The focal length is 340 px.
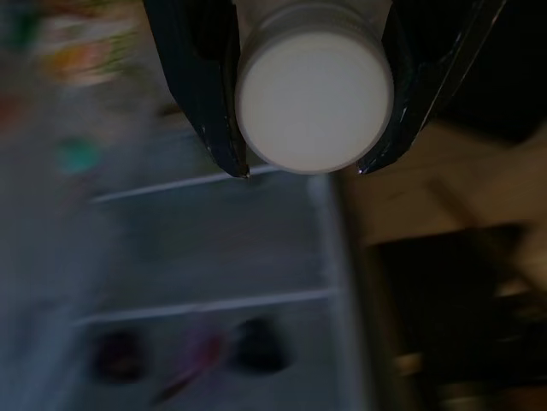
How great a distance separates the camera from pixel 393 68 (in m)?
0.08

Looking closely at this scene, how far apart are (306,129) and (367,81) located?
17 millimetres

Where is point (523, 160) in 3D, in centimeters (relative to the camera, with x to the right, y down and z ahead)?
(67.8, -13.9, 90.2)

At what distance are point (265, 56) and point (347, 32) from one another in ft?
0.06

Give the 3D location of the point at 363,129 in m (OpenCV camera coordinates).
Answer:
(0.021, -0.019, 0.077)

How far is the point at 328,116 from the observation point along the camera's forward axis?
7.6 centimetres

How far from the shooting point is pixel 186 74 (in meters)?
0.07

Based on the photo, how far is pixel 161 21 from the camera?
2.43 inches

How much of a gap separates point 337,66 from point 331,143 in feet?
0.06

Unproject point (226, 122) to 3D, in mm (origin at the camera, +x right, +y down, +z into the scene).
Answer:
(-11, -21, 79)

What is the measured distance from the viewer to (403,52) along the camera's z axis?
0.07 meters

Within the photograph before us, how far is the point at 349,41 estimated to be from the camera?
0.217 feet

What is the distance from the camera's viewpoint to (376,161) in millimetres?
90

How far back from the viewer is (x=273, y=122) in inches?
3.06

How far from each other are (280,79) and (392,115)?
0.094 feet

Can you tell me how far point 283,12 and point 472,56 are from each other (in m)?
0.04

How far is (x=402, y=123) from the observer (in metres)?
0.08

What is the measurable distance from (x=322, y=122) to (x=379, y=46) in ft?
0.06
